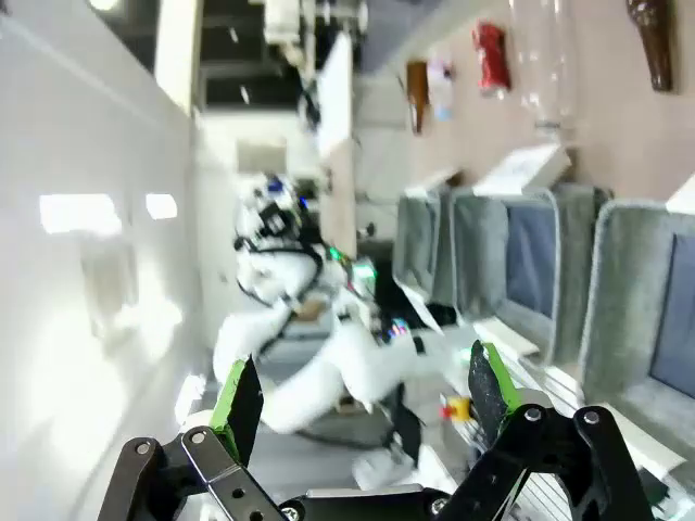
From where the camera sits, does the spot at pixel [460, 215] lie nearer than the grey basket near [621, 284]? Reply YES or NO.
NO
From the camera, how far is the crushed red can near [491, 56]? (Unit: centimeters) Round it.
58 centimeters
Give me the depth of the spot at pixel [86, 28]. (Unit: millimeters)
2026 millimeters
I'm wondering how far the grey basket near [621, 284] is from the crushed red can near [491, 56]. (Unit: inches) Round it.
18 inches
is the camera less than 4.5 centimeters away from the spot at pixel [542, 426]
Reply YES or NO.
NO
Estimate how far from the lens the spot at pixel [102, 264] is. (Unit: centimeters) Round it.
259 centimeters
